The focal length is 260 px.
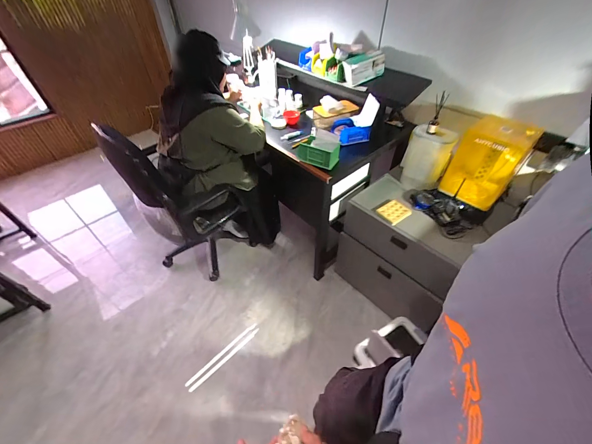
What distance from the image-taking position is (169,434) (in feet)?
3.592

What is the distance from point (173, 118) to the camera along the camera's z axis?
1.130m

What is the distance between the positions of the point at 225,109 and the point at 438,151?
934mm

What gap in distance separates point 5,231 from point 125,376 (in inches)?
57.28

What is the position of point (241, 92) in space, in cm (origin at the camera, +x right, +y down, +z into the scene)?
(-30.8, -73.0, 146.2)

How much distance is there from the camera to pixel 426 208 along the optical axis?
3.794 feet

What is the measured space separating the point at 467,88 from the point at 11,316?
2520mm

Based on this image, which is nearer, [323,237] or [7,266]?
[323,237]

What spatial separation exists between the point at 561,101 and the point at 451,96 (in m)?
0.358

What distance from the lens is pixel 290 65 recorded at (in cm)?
142.2

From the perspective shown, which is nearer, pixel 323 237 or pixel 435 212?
pixel 435 212

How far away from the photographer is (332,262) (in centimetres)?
163.8

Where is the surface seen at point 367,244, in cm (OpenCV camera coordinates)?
(36.4, 11.2, 130.6)

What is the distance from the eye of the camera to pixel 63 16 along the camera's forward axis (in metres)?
1.875

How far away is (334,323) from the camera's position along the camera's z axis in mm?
1453

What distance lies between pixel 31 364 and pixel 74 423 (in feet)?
1.360

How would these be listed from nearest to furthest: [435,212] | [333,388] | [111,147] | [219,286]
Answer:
[333,388]
[111,147]
[435,212]
[219,286]

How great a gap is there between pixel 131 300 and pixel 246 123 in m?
1.227

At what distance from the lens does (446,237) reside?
1048mm

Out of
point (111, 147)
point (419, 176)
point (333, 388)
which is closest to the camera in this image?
point (333, 388)

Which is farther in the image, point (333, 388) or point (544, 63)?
point (544, 63)

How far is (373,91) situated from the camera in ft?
3.695

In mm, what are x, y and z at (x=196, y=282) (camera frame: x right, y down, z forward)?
(-594, 358, 1540)
